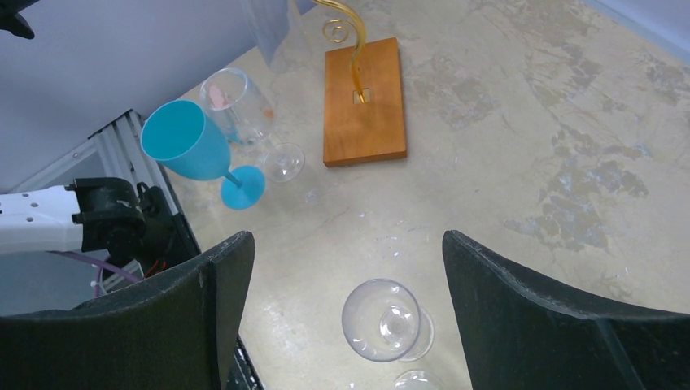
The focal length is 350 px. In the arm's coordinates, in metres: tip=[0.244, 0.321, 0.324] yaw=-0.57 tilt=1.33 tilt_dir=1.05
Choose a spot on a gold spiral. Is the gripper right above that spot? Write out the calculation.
Gold spiral: at (353, 73)
Where the gripper would land: (383, 285)
Gap right in the image ≈ -0.046 m
Gap up in the image ≈ 0.324 m
Image right, in the arm's axes = (cos(yaw), sin(yaw)) = (cos(-0.57), sin(-0.57)) = (0.842, -0.540)
Image up, in the arm's axes = (-sin(yaw), cos(yaw)) = (0.540, 0.842)
Move = gap right × image right + gap up × image up = -0.046 × (0.842, -0.540) + 0.324 × (0.540, 0.842) = (0.136, 0.298) m
Goal = tip + move = (0.244, 0.321) + (0.136, 0.298) = (0.380, 0.619) m
Length of the move = √(0.136² + 0.298²) = 0.328 m
Lined up (within 0.02 m)? 0.328 ≥ 0.02, so no
